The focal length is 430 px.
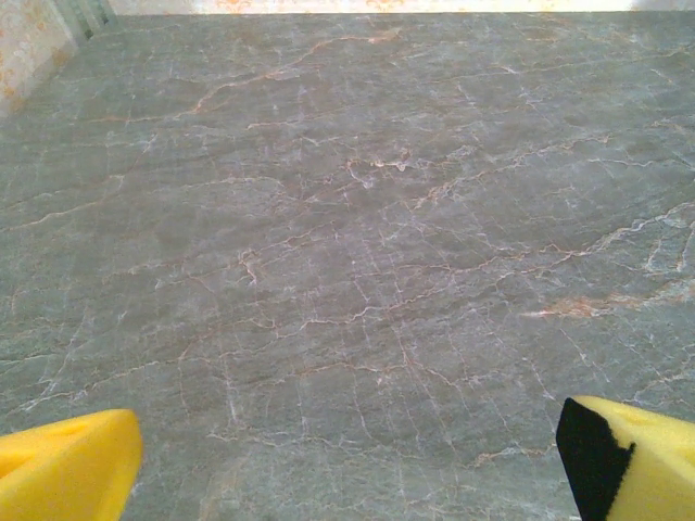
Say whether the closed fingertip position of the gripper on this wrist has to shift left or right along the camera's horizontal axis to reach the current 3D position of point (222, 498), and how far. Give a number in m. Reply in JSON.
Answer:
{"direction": "left", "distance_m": 0.044}

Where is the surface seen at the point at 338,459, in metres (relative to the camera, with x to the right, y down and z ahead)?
(-0.001, 0.073, 0.157)

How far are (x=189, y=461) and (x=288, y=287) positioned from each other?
85mm

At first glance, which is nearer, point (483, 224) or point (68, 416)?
point (68, 416)

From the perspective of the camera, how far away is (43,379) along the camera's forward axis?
18.5 cm

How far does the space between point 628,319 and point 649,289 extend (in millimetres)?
22

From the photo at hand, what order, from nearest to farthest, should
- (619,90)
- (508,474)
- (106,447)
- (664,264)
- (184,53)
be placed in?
(106,447), (508,474), (664,264), (619,90), (184,53)

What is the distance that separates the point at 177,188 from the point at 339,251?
112mm

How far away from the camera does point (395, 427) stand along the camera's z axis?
16.3cm

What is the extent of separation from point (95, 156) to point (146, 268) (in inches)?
4.56

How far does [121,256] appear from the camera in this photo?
0.226m

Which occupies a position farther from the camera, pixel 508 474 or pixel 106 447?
pixel 508 474

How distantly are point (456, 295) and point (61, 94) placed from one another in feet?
1.124

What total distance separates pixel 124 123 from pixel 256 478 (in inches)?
10.42

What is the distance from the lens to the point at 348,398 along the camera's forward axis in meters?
0.171

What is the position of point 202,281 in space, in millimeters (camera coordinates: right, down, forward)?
(-70, 10, 213)

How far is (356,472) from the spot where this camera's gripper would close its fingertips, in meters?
0.074

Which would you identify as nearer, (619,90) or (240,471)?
(240,471)

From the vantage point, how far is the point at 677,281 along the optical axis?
7.66 inches

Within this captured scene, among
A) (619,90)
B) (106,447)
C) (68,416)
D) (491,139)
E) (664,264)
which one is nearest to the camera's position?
(106,447)

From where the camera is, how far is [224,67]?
13.60 inches

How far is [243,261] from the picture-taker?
0.718 ft

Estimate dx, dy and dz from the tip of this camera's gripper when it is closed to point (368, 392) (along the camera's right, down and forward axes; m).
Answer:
(0.009, 0.018, 0.079)

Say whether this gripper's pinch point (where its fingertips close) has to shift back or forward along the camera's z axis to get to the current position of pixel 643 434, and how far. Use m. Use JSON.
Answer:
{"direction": "back", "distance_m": 0.023}

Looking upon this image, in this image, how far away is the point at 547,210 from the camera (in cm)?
22.7

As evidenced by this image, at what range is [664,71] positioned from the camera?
30.2cm

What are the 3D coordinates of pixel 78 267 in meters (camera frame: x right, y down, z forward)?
(-0.139, 0.003, 0.224)
